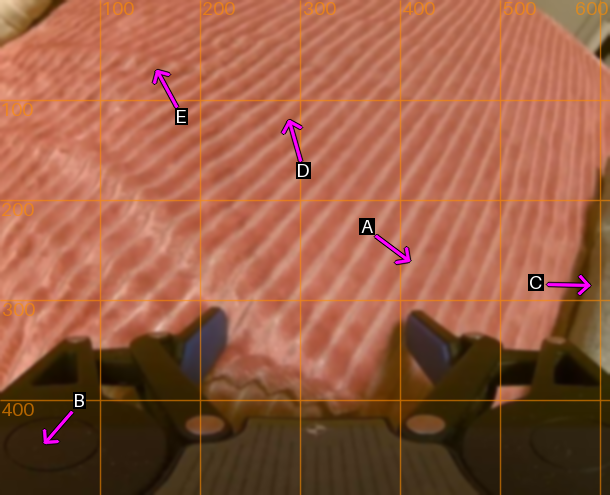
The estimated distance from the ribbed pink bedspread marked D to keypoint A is 4.1 inches.
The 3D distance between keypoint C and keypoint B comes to 9.9 inches.
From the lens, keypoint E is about 8.1 inches away.
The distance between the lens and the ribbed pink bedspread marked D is 8.3 inches.
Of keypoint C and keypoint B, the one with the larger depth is keypoint C.
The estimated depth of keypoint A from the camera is 7.3 inches.
